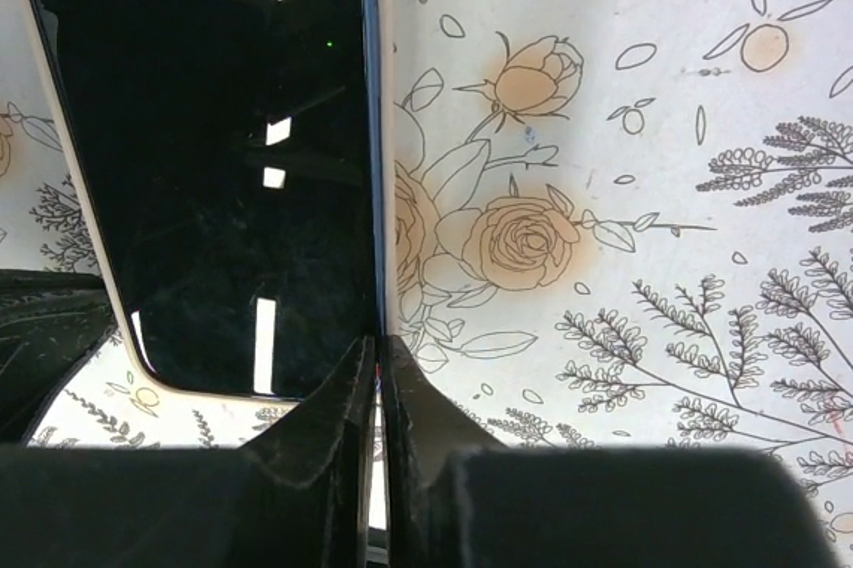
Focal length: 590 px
How far must the end effector move forward until its tips are level with the phone @ 211,65?
(A) 3.4 cm (B) 7.0 cm
A
Is the gripper's aim off the phone @ 211,65 by no more than 3 cm?
(A) No (B) Yes
A
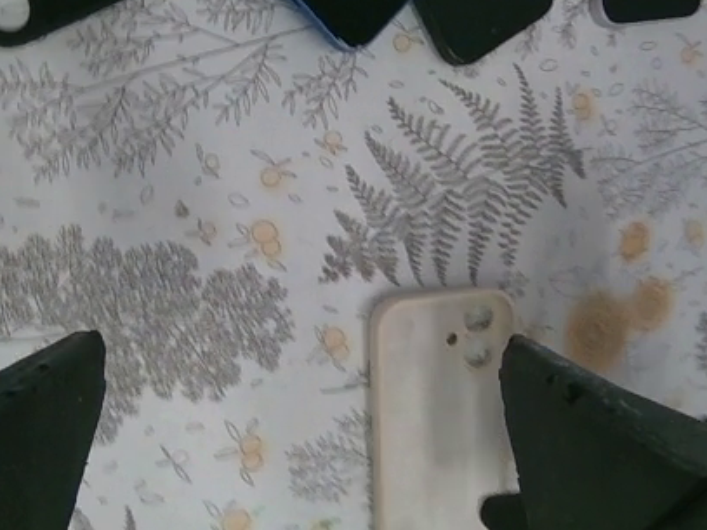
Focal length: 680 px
How far must the end effector move forward until its tips are level with the phone case @ 436,343?
(A) 10.4 cm (B) 21.8 cm (C) 45.5 cm
A
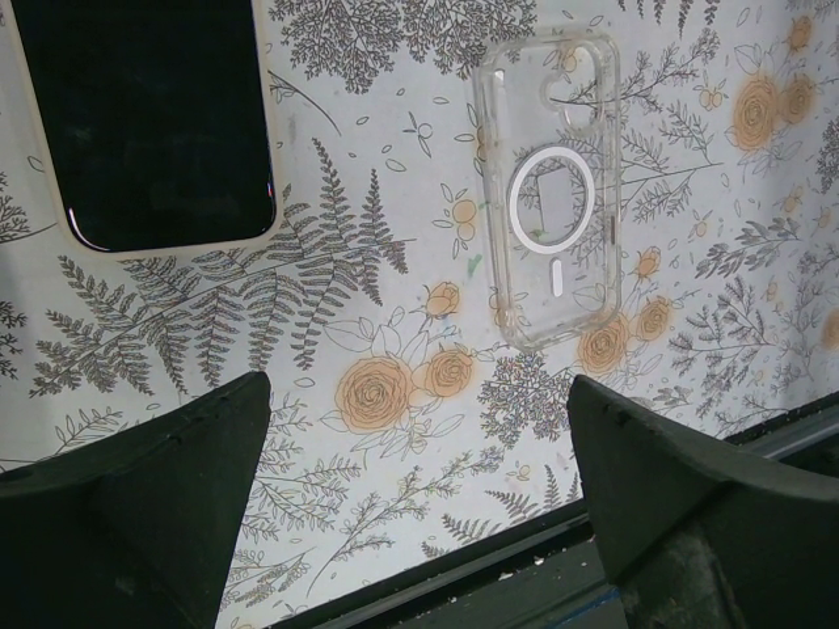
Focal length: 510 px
How far must the end effector move forward until its tips are level with the dark phone @ 147,84?
(A) 18.9 cm (B) 8.7 cm (C) 41.0 cm (D) 88.9 cm
B
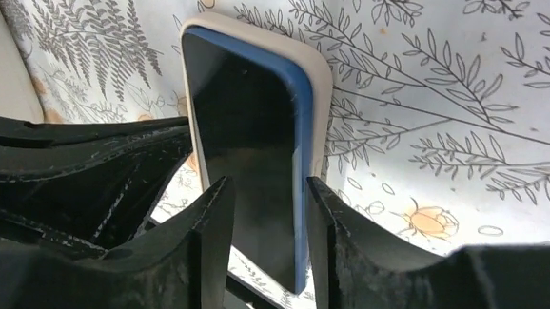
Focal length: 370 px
How far must the end effector move forward until its tips are level with the beige phone case @ 284,47?
(A) 3.3 cm (B) 1.6 cm
A
